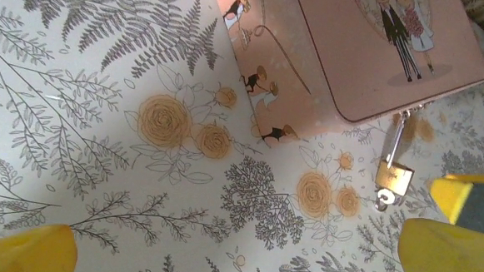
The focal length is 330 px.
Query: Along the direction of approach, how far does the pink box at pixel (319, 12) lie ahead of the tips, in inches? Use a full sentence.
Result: The axial distance from the jaws to the pink box at pixel (319, 12) is 6.3 inches.
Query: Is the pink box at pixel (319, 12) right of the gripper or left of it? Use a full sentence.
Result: To center on the pink box at pixel (319, 12), the arm must translate right.
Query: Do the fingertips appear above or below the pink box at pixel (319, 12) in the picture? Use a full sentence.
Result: The fingertips appear below the pink box at pixel (319, 12) in the picture.
